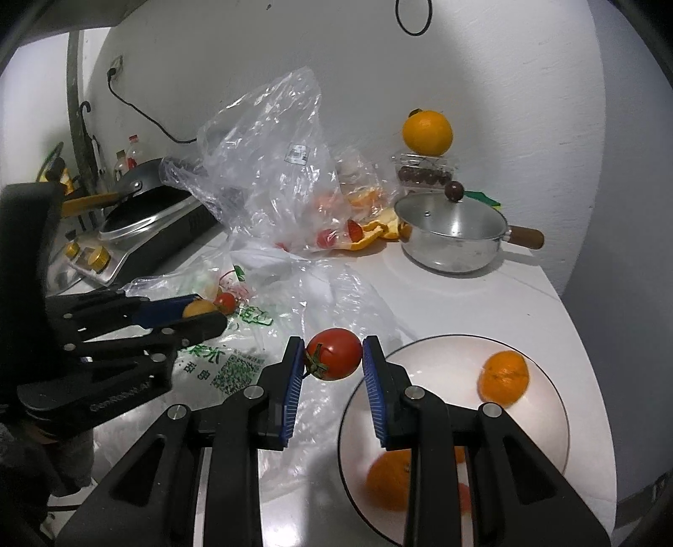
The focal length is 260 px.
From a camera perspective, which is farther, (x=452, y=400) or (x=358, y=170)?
(x=358, y=170)

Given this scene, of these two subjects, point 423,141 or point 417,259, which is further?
point 423,141

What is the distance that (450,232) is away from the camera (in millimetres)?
357

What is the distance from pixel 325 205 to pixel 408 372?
9.76 inches

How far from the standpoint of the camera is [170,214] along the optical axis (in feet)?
1.25

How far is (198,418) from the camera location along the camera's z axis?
6.4 centimetres

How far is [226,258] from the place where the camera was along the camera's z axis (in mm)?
293

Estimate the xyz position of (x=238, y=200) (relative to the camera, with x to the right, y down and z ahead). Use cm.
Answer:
(-14.8, -11.8, 38.0)

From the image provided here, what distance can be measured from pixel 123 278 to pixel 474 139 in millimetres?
722

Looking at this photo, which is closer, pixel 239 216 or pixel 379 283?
pixel 379 283

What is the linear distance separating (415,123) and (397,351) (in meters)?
0.40

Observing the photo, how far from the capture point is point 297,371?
0.09 metres

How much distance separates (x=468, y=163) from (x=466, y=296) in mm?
384

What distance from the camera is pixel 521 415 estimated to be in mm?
143

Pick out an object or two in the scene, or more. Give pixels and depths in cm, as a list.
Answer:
- red tomato (334, 354): 10.9 cm

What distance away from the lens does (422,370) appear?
7.65 inches

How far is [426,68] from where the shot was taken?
39.7 centimetres

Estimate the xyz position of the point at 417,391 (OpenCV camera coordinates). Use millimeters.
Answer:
(28, 37, 75)
